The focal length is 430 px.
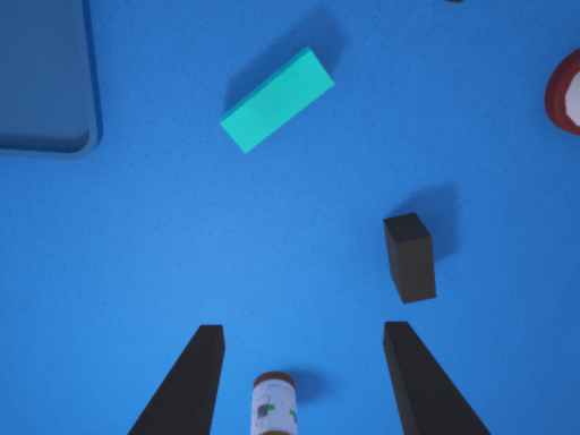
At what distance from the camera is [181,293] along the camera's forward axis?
1.755ft

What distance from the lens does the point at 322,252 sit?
51.6 cm

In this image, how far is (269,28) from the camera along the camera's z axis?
1.322ft

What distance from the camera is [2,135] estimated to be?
43.5 cm

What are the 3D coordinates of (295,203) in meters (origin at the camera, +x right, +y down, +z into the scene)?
(0.006, -0.016, 0.485)

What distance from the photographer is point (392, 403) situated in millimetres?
640

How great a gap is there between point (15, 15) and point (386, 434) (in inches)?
28.11

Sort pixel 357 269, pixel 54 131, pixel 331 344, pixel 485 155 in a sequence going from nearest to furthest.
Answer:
pixel 54 131 → pixel 485 155 → pixel 357 269 → pixel 331 344

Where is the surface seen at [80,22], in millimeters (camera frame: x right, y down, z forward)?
(-184, -172, 378)

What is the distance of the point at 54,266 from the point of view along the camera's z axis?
0.51m

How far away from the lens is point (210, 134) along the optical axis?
0.45 metres

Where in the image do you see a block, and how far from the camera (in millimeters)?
(276,100), 397 millimeters

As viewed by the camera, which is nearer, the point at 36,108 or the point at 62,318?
the point at 36,108

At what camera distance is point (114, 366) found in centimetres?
58.4

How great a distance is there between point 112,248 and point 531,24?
0.50m

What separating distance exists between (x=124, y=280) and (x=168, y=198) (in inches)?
4.98

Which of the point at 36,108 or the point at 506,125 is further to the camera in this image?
the point at 506,125

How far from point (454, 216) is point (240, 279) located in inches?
10.46
